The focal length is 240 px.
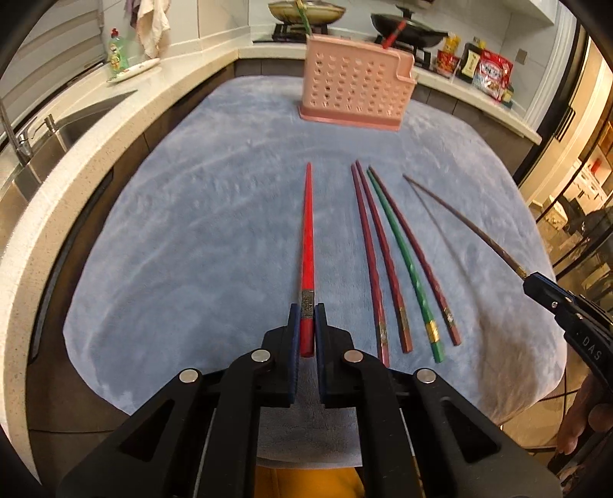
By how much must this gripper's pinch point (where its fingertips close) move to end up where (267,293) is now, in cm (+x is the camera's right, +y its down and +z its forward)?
(-3.3, 0.2, 6.1)

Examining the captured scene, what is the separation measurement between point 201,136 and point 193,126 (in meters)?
0.048

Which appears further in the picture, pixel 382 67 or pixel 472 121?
pixel 472 121

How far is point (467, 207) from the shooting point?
0.284 m

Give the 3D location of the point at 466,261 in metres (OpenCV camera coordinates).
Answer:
(0.188, 0.015, 0.233)

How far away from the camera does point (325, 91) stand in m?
0.308

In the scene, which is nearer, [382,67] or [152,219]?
[152,219]

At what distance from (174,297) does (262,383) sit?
0.496 feet

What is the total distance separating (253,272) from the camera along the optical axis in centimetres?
20.0

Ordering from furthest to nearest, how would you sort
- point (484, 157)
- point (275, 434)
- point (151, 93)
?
point (484, 157), point (151, 93), point (275, 434)

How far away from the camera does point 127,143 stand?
0.852ft

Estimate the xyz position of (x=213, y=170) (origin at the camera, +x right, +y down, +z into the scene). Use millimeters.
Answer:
(-115, -96, 263)

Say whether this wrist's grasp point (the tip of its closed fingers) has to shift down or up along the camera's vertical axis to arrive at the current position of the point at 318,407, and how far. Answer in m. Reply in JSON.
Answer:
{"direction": "down", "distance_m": 0.084}

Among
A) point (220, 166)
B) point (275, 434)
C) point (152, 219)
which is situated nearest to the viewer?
point (275, 434)

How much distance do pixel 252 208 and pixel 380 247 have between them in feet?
0.445

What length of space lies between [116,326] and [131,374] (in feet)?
0.154

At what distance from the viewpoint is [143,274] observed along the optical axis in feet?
0.603

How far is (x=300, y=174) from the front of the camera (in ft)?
0.888

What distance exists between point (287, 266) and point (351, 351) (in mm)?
134

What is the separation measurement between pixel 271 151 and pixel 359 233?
16.3 cm

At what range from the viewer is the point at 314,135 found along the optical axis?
1.064 ft

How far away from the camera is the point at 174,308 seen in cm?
17.3

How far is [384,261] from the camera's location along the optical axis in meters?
0.221

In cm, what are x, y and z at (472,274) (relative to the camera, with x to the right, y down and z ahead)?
(19.2, 3.0, 22.5)

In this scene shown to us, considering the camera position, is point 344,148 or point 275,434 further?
point 344,148

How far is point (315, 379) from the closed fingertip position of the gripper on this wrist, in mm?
70

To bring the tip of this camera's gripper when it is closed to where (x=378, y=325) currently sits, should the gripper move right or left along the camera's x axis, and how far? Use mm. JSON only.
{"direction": "right", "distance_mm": 60}
